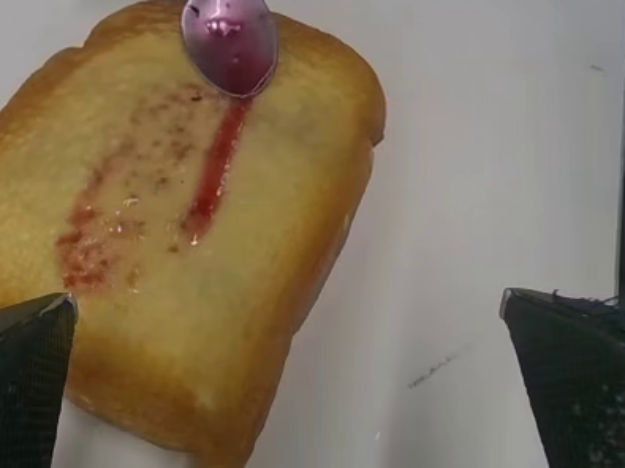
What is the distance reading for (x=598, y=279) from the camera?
0.179m

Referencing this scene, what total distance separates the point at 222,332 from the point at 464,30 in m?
0.150

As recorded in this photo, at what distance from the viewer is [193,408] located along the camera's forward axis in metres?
0.133

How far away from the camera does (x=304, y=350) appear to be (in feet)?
0.531

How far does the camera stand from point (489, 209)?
19.0cm

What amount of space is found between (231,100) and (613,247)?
0.115 m

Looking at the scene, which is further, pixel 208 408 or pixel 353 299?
pixel 353 299

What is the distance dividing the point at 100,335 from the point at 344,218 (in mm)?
70

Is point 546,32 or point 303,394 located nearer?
point 303,394

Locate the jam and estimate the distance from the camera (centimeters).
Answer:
[204,176], 16.9 centimeters

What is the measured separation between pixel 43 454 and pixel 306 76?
0.461ft

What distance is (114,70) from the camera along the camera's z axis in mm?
189

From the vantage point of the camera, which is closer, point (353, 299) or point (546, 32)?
point (353, 299)

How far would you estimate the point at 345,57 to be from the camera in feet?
0.651

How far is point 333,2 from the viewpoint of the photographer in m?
0.239

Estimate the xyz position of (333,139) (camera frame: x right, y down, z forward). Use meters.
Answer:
(0.005, -0.026, 0.180)

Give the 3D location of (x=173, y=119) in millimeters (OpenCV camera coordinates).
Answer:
(-40, -33, 180)

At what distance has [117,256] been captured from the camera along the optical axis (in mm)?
153
